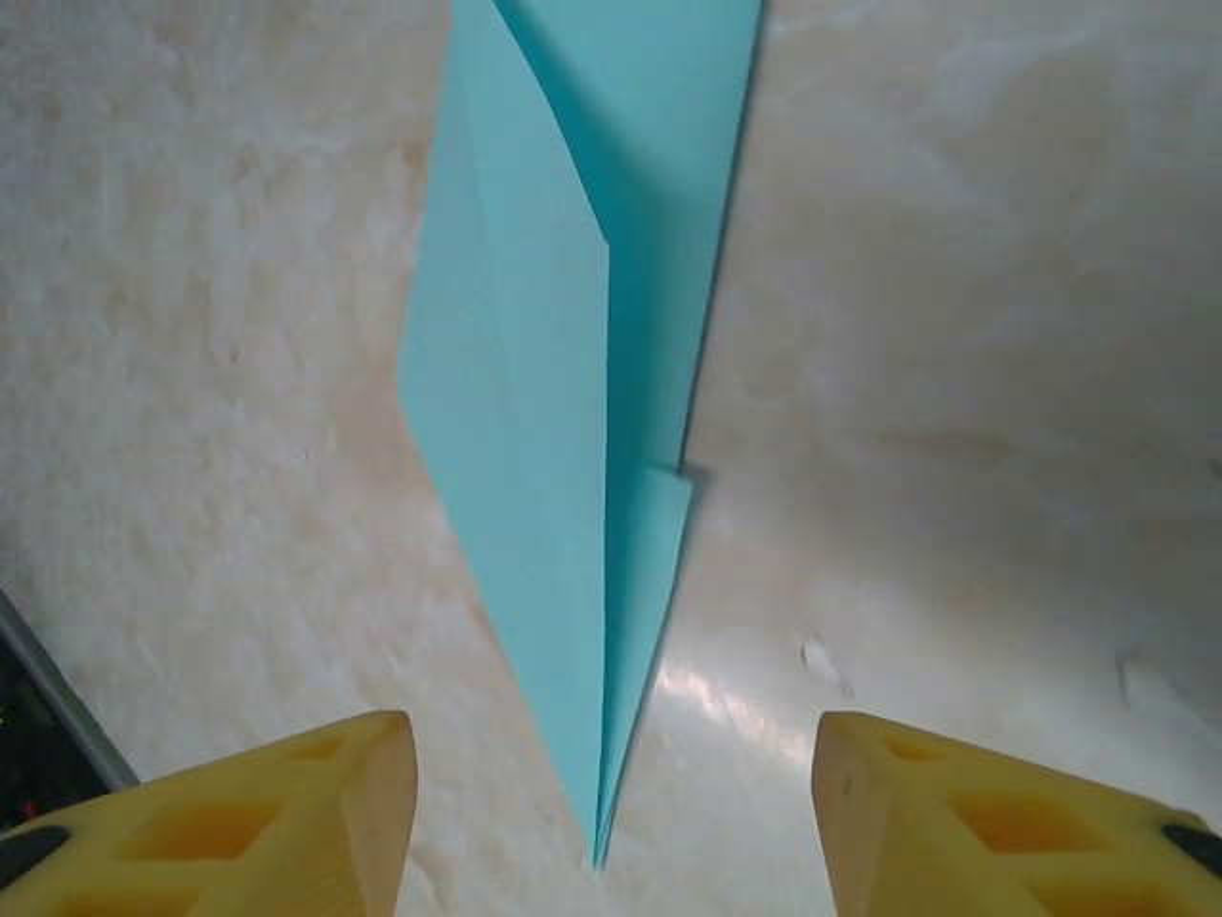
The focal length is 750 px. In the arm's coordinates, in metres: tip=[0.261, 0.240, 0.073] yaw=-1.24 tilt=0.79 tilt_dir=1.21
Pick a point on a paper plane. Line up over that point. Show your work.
Paper plane: pixel (556, 383)
Spot straight below the gripper: (815, 657)
Error right in the picture ≈ -0.062 m
Error up in the picture ≈ 0.057 m
Picture right, in the arm's axes = (cos(yaw), sin(yaw)) = (cos(-1.24), sin(-1.24)) = (0.325, -0.946)
Picture up, in the arm's axes = (-sin(yaw), cos(yaw)) = (0.946, 0.325)
Move = error right × picture right + error up × picture up = -0.062 × (0.325, -0.946) + 0.057 × (0.946, 0.325) = (0.034, 0.077) m
New position = tip + move = (0.261, 0.240) + (0.034, 0.077) = (0.295, 0.317) m
Distance to move = √(0.034² + 0.077²) = 0.084 m
Lined up before moving (within 0.02 m)? 0.084 ≥ 0.02, so no
